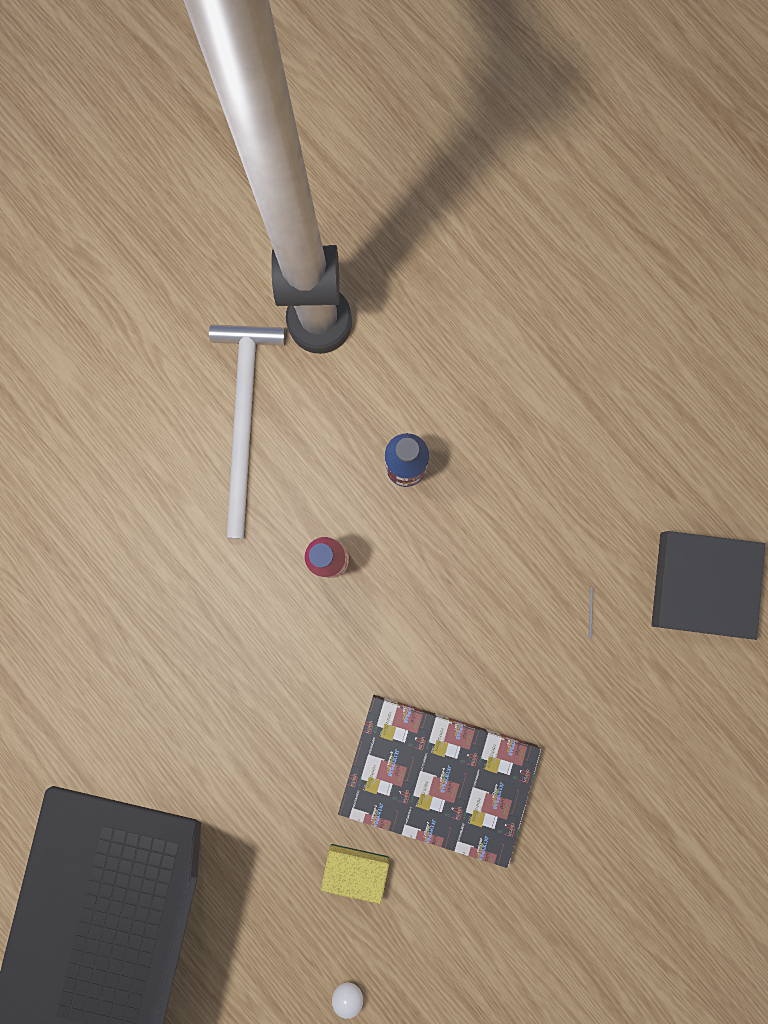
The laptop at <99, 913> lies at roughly 116.5 cm from the camera.
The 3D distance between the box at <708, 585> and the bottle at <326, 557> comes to 54.5 cm.
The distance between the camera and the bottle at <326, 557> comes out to 104.8 cm.
